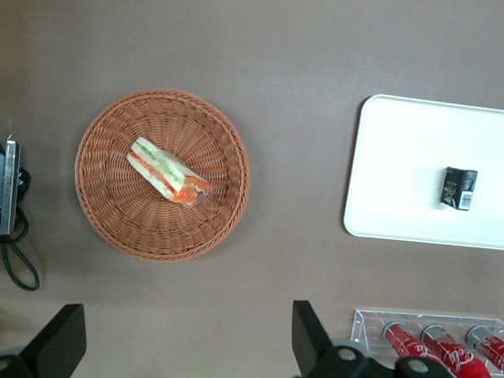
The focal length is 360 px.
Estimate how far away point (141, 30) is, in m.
0.608
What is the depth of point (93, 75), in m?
0.616
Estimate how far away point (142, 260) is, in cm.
67.5
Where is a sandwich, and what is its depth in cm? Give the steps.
Pixel: (167, 172)
Edge pixels: (155, 188), (176, 159)
Size in pixels = √((176 - 155)² + (188 - 159)²) = 36 px
Real size ≈ 5.8 cm
Distance from the camera = focal length · real size / size in pixels = 360 · 5.8 / 36 = 58.0 cm
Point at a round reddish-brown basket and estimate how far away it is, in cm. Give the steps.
Pixel: (117, 219)
Edge pixels: (75, 175), (249, 175)
Size in pixels = 249 - 75 = 174 px
Real size ≈ 29.2 cm
Distance from the camera = focal length · real size / size in pixels = 360 · 29.2 / 174 = 60.4 cm
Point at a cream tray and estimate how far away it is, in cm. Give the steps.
Pixel: (400, 192)
Edge pixels: (434, 242), (447, 103)
Size in pixels = √((447 - 434)² + (242 - 103)²) = 140 px
Real size ≈ 26.6 cm
Distance from the camera = focal length · real size / size in pixels = 360 · 26.6 / 140 = 68.4 cm
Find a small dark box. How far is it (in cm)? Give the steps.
Pixel: (458, 188)
Edge pixels: (454, 207), (462, 169)
Size in pixels = √((462 - 454)² + (207 - 169)²) = 39 px
Real size ≈ 7.1 cm
Distance from the camera = focal length · real size / size in pixels = 360 · 7.1 / 39 = 65.5 cm
